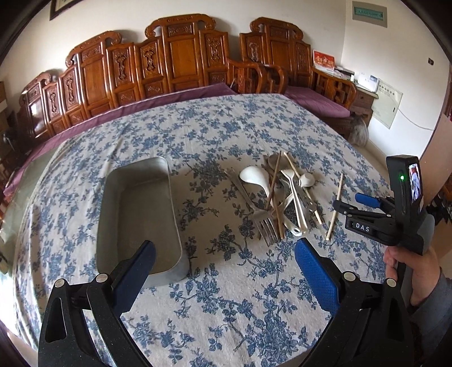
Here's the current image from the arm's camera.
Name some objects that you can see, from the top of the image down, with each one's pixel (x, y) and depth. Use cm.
- carved wooden sofa: [260, 51]; 104.8 cm
- metal spoon: [284, 164]; 34.5 cm
- white ladle: [289, 174]; 30.8 cm
- white ladle: [253, 174]; 30.8 cm
- white plastic spoon: [307, 179]; 30.6 cm
- rectangular metal tray: [136, 207]; 28.6 cm
- metal fork: [262, 219]; 26.6 cm
- wooden chopstick: [281, 231]; 24.8 cm

